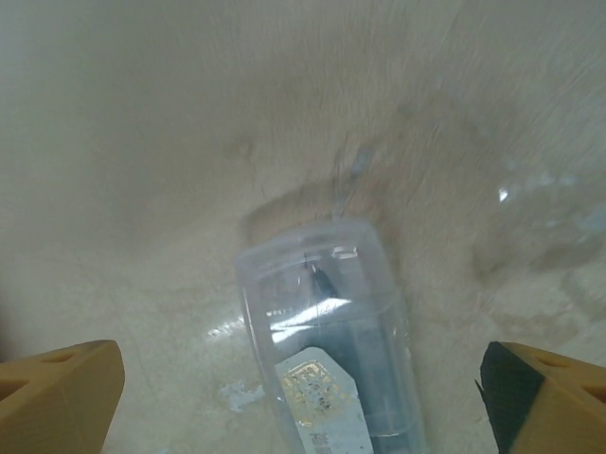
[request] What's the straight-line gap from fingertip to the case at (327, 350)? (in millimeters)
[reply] 27
